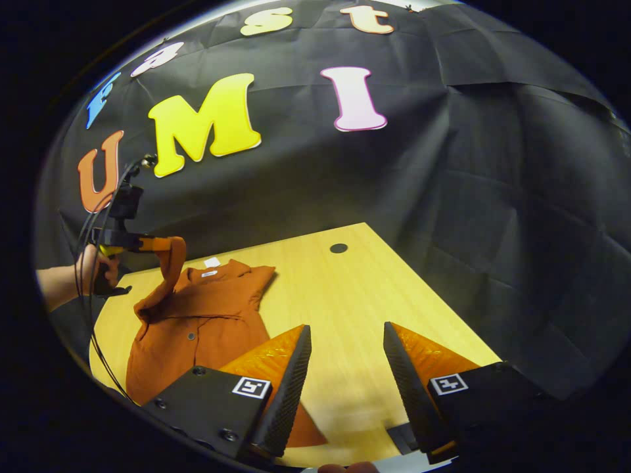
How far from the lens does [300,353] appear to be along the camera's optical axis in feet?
0.342

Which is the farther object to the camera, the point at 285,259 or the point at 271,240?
the point at 271,240

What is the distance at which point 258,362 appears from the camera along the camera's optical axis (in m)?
0.093

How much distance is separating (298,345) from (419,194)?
2.517 ft

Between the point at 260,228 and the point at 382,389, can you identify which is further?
the point at 260,228

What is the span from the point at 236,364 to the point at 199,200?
615 millimetres

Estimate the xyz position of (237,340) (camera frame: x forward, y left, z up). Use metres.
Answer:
(0.334, 0.153, -0.217)

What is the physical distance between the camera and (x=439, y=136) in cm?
58.9

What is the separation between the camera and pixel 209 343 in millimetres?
322

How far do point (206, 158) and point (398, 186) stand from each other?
0.645m

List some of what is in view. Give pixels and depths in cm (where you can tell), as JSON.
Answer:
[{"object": "white tag", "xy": [211, 262], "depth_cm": 68.1}, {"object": "black cloth wall", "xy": [449, 197], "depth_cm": 66.4}, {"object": "orange long-sleeved garment", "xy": [186, 328], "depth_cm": 36.0}, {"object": "sleeve", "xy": [167, 279]}, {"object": "wooden table", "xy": [357, 289], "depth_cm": 44.3}]

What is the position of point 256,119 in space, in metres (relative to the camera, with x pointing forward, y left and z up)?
(0.495, 0.179, 0.368)

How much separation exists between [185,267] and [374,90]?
3.088 feet

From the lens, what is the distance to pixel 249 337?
0.340 m

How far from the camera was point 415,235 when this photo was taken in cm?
80.3

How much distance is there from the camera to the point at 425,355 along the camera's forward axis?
0.086 m

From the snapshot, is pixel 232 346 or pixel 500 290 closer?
pixel 232 346

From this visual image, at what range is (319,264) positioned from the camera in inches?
22.32
